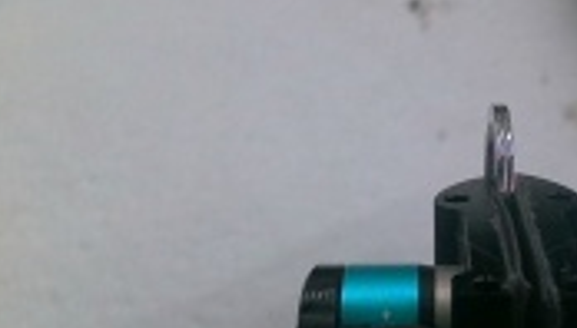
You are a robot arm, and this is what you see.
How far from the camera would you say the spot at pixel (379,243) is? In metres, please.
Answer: It's roughly 0.147m from the lens.
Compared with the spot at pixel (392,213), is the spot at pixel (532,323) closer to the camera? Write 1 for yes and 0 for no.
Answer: 1
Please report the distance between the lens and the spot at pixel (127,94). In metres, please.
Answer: Maybe 0.163m.
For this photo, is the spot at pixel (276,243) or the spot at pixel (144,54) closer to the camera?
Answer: It's the spot at pixel (276,243).
